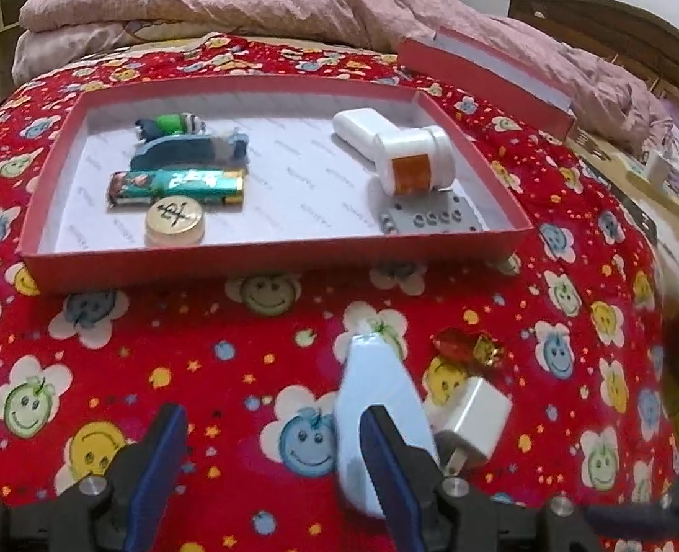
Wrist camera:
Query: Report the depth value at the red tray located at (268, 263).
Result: Approximately 0.174m
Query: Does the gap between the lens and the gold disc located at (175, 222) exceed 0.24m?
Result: No
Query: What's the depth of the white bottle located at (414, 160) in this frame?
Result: Approximately 0.213m
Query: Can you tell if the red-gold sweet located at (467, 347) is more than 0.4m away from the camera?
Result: No
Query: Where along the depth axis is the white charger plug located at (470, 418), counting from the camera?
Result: Approximately 0.138m
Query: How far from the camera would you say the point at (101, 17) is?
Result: Approximately 0.537m
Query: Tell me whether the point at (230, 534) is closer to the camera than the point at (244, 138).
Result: Yes
